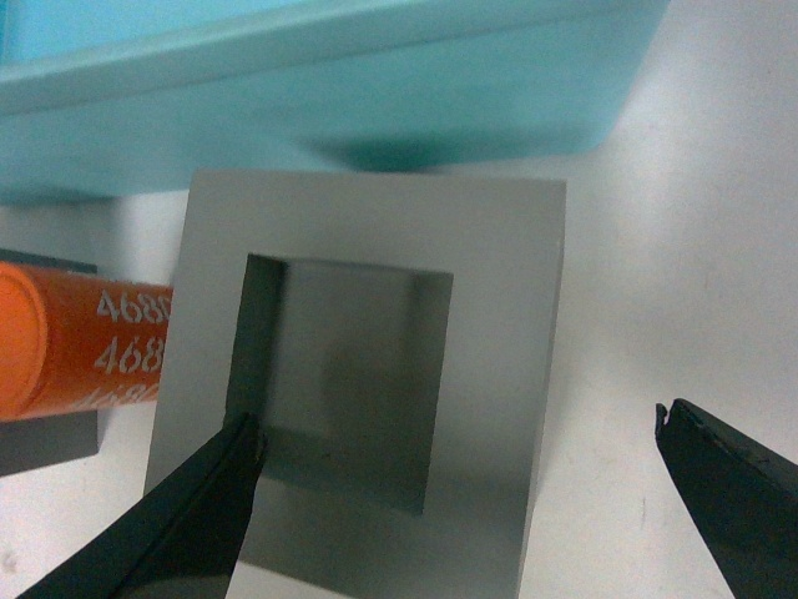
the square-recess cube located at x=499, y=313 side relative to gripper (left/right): right
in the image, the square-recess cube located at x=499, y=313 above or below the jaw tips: above
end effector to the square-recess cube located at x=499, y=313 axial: 12 mm
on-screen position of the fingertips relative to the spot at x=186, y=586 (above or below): above
